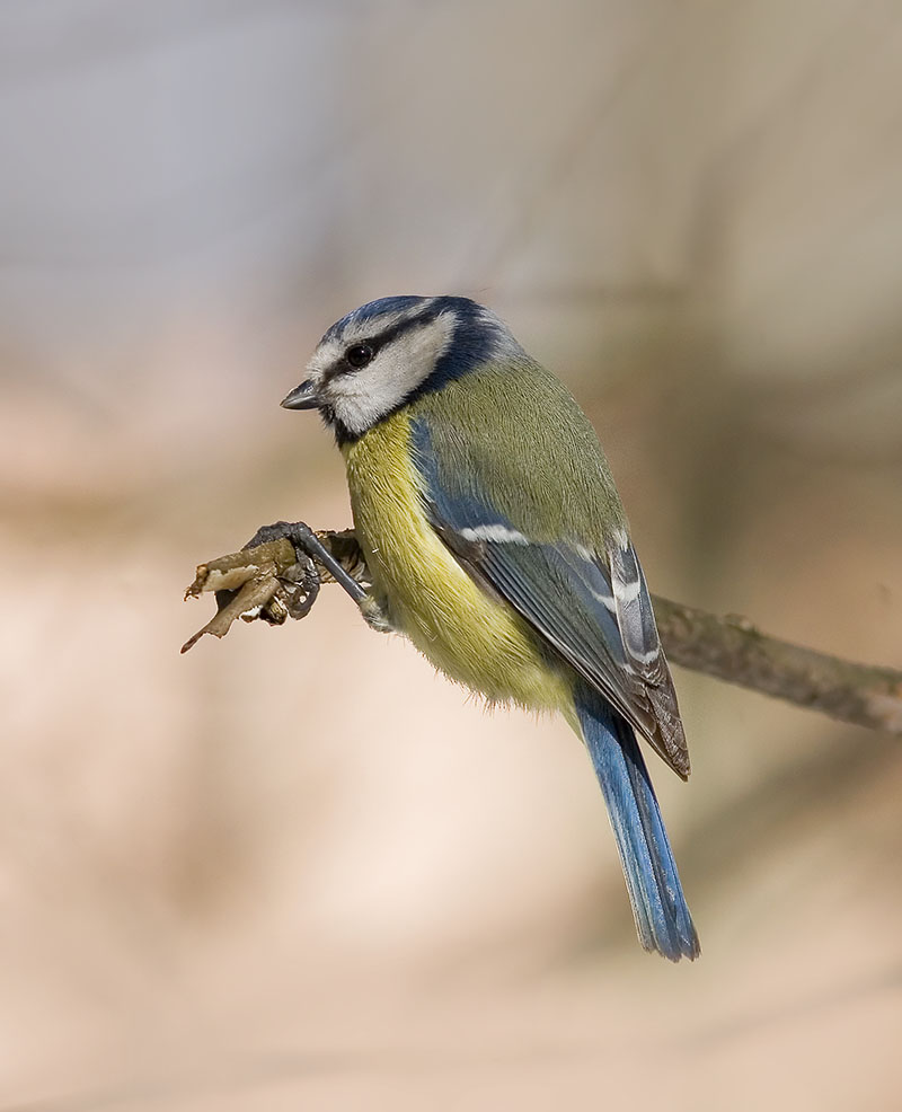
<question>Looking at this photo, is the blue tit or the surface at (x=469, y=765) farther from where the picture was taken?</question>
<answer>The surface at (x=469, y=765)</answer>
<question>How far does the surface at (x=178, y=541) sit from the blue tit seen at (x=507, y=549)? Use inches. Write numbers in words.</question>
<answer>Four inches</answer>
<question>Depth of the surface at (x=439, y=938) from the viewer? Use inches. Write numbers in words.</question>
<answer>Thirteen inches</answer>
<question>Identify the one closer to the camera: the surface at (x=178, y=541) or the surface at (x=562, y=626).</question>
<answer>The surface at (x=562, y=626)</answer>
<question>Any idea how far the surface at (x=439, y=938) is from the surface at (x=562, y=626)? Use inches. Write numbers in words.</question>
<answer>Four inches</answer>
